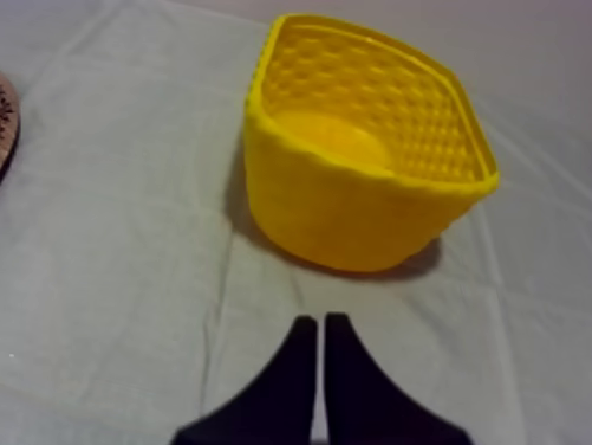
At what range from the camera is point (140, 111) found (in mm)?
404

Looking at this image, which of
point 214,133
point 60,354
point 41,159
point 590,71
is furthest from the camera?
point 590,71

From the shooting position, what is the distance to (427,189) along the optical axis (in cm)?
26.1

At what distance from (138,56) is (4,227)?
261 millimetres

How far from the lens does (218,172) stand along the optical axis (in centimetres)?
37.8

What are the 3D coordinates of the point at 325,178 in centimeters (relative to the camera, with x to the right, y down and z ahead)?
(1.7, -2.5, 26.3)

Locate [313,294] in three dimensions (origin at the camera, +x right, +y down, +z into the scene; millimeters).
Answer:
(12, 50, 323)

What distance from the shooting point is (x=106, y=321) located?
0.267 m

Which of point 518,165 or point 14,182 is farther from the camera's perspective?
point 518,165

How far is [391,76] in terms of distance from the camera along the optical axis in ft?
1.397

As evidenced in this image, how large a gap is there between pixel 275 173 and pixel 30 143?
0.230 m

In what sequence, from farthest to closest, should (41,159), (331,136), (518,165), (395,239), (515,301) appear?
(518,165) → (331,136) → (515,301) → (41,159) → (395,239)

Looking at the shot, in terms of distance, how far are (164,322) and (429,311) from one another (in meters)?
0.194

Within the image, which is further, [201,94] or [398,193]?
[201,94]

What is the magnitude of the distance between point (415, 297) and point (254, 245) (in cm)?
12.9

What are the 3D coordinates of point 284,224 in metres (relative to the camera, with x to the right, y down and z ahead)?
(-0.008, 0.001, 0.310)

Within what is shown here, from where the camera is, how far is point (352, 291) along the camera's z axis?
33.2cm

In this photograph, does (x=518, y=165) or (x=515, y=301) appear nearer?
(x=515, y=301)

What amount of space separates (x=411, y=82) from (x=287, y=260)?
0.216m

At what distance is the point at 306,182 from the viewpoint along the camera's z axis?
27.1 cm

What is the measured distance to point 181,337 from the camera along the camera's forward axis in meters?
0.274

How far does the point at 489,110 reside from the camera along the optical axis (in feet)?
1.969

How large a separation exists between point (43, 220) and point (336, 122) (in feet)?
0.969
